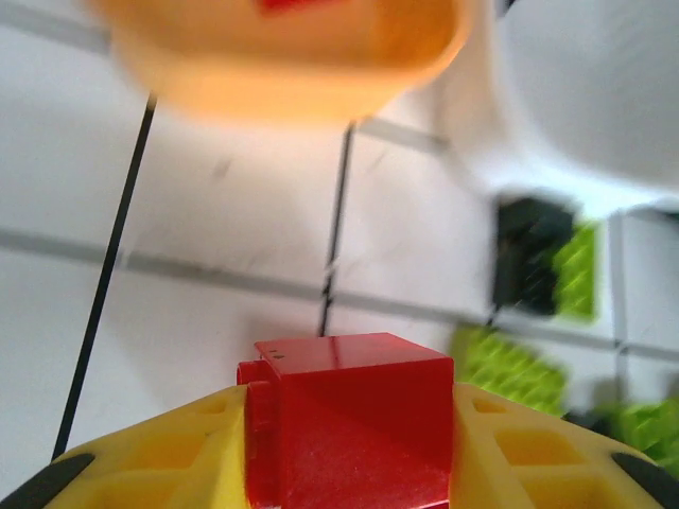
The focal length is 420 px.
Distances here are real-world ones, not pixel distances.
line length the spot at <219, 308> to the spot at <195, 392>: 4 cm
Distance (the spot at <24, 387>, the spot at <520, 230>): 24 cm
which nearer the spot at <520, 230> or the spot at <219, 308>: the spot at <219, 308>
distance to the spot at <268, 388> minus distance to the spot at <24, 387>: -8 cm
